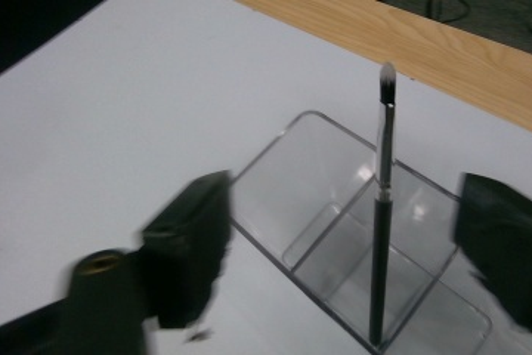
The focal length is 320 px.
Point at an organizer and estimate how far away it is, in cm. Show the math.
Pixel: (303, 188)
Edge pixels: (319, 305), (432, 182)
Size in the image = √((432 - 319)² + (305 - 182)²) = 167 px
Physical size ≈ 11.5 cm
Distance from the camera = focal length · physical size / size in the image = 320 · 11.5 / 167 = 22.0 cm
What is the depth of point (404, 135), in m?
0.251
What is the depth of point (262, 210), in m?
0.240
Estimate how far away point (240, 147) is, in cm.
27.0
